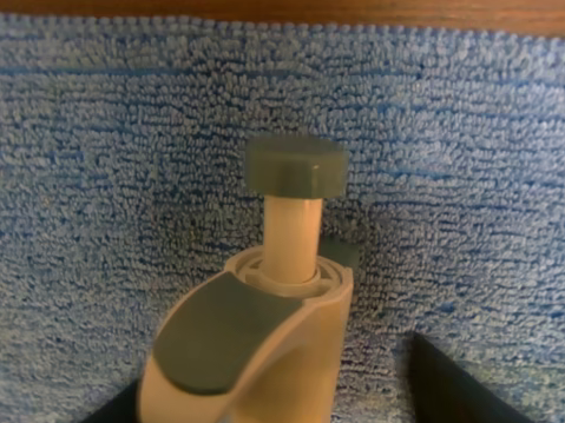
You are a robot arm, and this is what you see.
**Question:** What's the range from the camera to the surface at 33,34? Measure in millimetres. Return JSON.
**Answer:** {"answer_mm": 91}

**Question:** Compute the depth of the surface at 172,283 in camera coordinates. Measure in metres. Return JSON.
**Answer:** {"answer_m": 0.108}

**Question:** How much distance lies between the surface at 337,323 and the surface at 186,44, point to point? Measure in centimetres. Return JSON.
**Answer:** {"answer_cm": 7.2}

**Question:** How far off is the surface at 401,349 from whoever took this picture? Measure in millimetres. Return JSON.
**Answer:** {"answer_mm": 107}

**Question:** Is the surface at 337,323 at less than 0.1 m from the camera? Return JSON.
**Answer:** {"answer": true}

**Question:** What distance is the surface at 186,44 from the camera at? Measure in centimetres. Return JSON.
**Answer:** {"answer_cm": 8.8}

